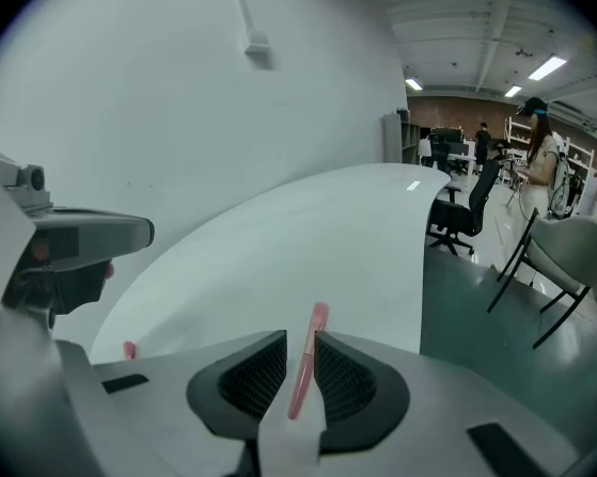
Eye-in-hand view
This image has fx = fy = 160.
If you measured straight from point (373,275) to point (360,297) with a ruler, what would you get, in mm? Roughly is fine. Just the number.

36

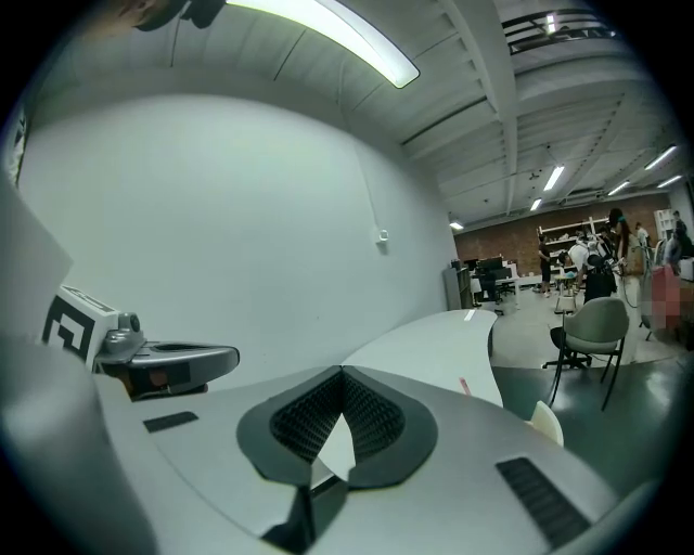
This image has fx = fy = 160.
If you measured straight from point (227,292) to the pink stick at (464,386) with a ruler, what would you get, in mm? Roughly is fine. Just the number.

757

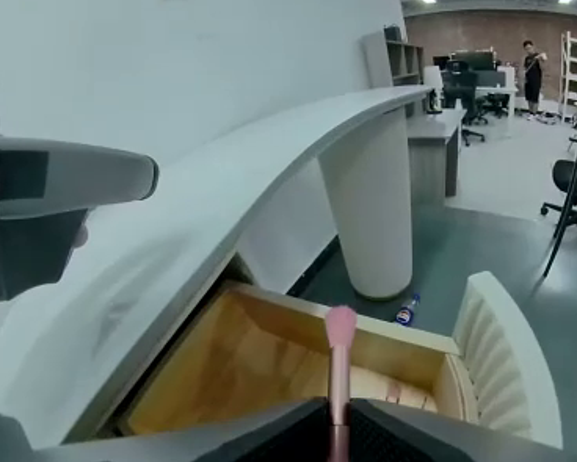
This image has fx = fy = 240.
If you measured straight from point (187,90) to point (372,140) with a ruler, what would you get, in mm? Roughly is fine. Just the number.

545

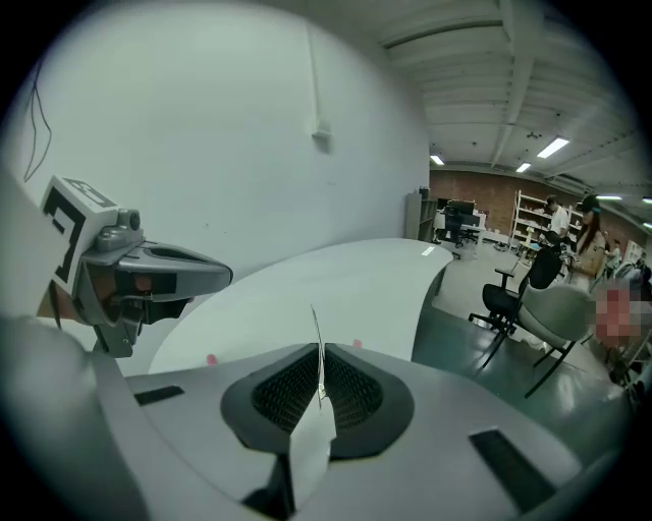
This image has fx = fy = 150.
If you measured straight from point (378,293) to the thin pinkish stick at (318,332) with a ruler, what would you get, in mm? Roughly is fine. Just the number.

198

